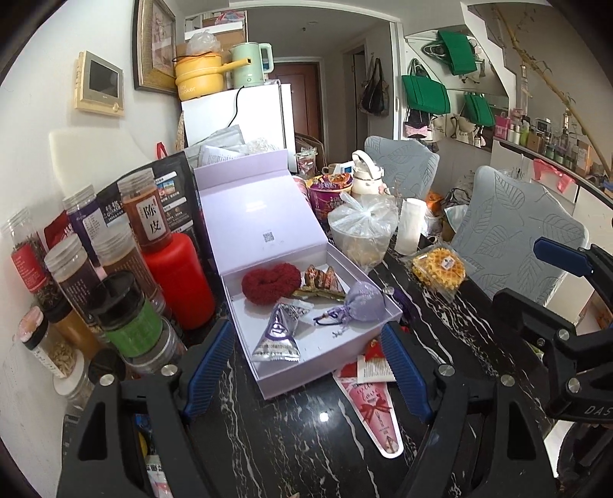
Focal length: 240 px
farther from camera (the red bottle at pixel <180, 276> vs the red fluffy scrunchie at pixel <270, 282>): The red fluffy scrunchie
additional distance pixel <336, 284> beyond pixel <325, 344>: 0.063m
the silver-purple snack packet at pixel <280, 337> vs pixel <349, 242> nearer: The silver-purple snack packet at pixel <280, 337>
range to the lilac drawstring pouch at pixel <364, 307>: 0.341m
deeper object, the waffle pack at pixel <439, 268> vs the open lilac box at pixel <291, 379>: The waffle pack
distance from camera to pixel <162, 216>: 0.298m
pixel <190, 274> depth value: 0.335m
